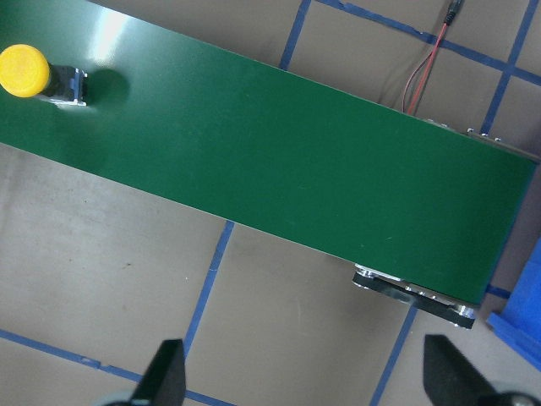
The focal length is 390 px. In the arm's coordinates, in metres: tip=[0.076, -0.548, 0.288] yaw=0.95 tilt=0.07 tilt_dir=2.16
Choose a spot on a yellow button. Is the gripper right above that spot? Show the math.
Yellow button: at (24, 70)
Where the gripper would land: (277, 240)
Gap right in the picture ≈ -0.194 m
Gap up in the picture ≈ 0.156 m
Picture right, in the arm's axes = (cos(yaw), sin(yaw)) = (cos(0.95), sin(0.95)) = (0.582, 0.813)
Picture up, in the arm's axes = (-sin(yaw), cos(yaw)) = (-0.813, 0.582)
Move = gap right × picture right + gap up × picture up = -0.194 × (0.582, 0.813) + 0.156 × (-0.813, 0.582) = (-0.240, -0.067) m
Goal = tip + move = (0.076, -0.548) + (-0.240, -0.067) = (-0.164, -0.615) m
Distance to move = √((-0.240)² + (-0.067)²) = 0.249 m
Lined up (within 0.02 m)? 0.249 ≥ 0.02, so no
